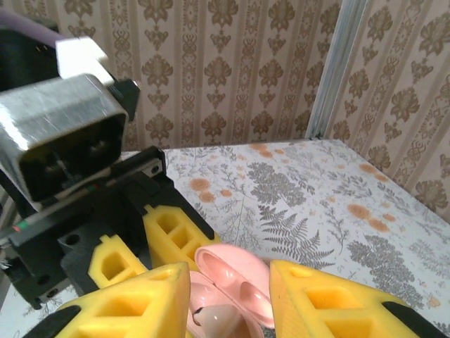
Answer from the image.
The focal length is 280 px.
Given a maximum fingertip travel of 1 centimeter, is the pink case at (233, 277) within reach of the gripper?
no
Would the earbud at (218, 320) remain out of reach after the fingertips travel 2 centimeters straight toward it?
yes
